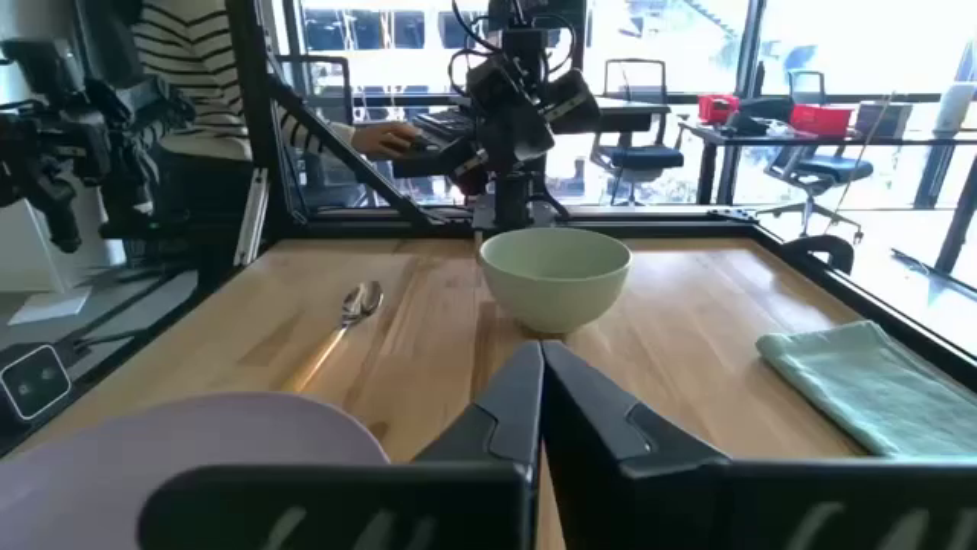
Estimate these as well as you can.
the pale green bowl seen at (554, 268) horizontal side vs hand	right
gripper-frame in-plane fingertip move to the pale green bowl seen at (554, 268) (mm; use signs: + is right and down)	57, 129
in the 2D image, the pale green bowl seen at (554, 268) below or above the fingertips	above
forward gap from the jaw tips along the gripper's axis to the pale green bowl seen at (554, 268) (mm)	427
